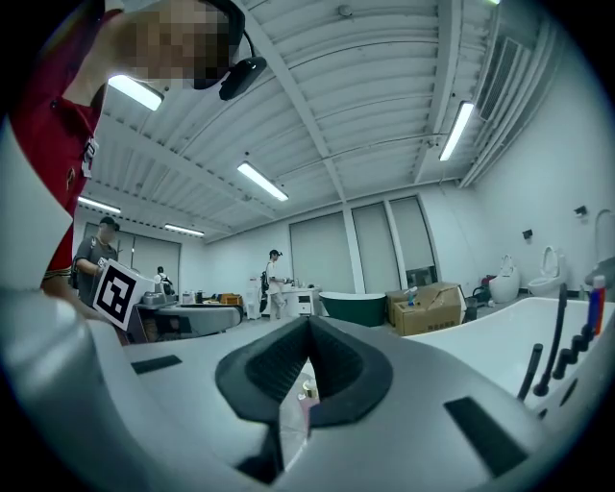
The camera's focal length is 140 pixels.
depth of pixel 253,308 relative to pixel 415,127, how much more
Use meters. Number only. 2.37
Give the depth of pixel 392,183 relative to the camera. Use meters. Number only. 3.00
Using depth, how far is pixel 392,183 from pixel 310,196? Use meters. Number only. 2.01
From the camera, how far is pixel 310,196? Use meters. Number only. 3.51
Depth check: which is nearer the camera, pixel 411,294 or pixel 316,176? pixel 411,294
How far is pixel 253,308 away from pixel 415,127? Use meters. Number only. 5.59
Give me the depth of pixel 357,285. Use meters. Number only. 3.16
